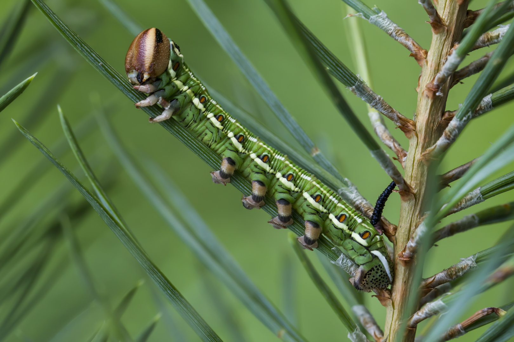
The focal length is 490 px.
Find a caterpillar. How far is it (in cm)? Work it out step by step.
Pixel: (254, 159)
Endpoints: (129, 48), (392, 280)
Span in pixels = sqrt((392 - 129)^2 + (280 - 48)^2) = 351 px
True span ≈ 6.0 cm
Depth = focal length * true span / span in pixels = 490 * 6.0 / 351 = 8.4 cm
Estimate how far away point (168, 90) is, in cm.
7.9
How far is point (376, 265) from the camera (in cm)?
7.0
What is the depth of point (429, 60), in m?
0.06
